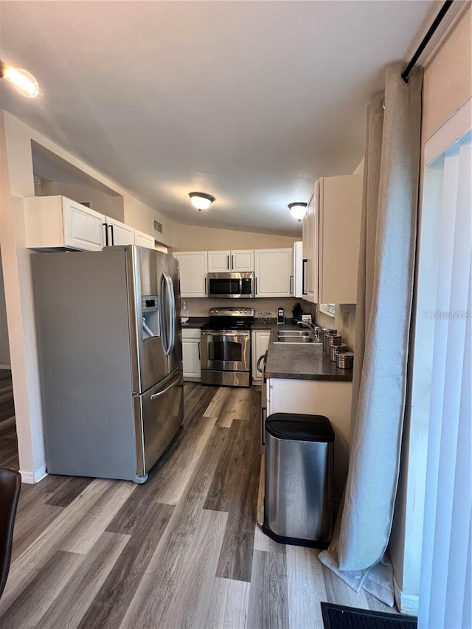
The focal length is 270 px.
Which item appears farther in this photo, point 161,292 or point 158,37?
point 161,292

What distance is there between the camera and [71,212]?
1993 mm

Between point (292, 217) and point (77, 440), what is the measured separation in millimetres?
3182

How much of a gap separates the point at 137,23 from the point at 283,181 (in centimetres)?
152

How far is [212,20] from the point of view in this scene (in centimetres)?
100

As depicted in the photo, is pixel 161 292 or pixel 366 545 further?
pixel 161 292

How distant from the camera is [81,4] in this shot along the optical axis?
3.31ft

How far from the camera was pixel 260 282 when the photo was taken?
4.30 metres

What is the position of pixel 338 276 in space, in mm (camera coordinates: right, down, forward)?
(620, -227, 1649)

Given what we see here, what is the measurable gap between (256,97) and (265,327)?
2.96 m

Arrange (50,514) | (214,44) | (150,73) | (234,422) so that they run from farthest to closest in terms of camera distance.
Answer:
(234,422)
(50,514)
(150,73)
(214,44)

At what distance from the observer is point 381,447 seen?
1.18m

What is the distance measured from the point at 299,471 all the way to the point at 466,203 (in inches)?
56.3

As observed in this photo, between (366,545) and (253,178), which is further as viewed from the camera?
(253,178)

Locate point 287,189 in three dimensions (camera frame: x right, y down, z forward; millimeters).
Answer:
(482, -1156, 2539)

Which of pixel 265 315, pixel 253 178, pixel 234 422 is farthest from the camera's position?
pixel 265 315

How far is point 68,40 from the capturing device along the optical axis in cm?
118

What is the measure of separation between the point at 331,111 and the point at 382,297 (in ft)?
3.35

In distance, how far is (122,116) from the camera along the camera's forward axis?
5.45 feet

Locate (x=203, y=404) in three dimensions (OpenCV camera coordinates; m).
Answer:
(-0.41, 1.16, 3.52)

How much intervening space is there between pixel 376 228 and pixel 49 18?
5.17 ft

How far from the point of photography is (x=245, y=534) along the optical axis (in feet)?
5.28

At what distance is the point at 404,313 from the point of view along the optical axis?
3.67 feet
